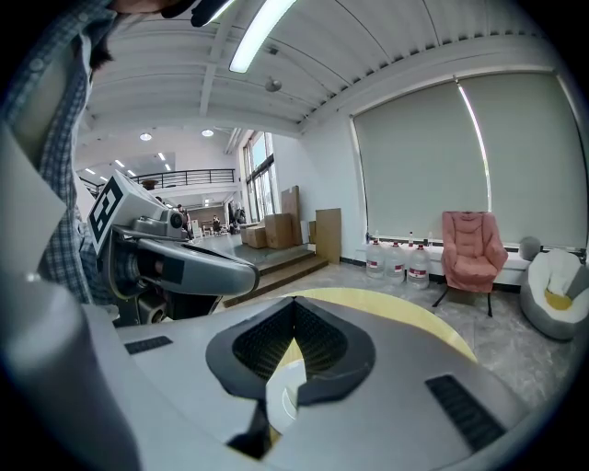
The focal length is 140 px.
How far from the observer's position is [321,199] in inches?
100.05

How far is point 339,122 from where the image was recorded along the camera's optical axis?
1.915 meters

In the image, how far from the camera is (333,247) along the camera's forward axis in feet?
7.918

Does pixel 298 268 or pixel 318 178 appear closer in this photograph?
pixel 298 268

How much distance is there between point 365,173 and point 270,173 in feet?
11.415

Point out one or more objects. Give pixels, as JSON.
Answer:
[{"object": "plate", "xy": [287, 395]}]

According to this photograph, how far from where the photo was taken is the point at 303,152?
268.7cm

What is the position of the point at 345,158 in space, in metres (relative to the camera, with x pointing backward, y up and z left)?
(-1.998, 1.146, -0.804)

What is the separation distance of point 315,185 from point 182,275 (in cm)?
272.3

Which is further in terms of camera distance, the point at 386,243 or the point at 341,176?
the point at 341,176

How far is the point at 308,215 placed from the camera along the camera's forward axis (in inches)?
113.66

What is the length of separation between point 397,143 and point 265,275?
2.674m

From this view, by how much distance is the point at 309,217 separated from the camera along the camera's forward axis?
2.867 m

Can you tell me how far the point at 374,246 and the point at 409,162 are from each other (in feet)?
3.983

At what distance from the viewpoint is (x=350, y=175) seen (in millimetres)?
2004

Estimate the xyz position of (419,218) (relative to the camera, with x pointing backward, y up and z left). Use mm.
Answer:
(-1418, 158, -1571)

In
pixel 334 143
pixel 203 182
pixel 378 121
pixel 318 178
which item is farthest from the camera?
pixel 203 182

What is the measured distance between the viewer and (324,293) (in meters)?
0.431
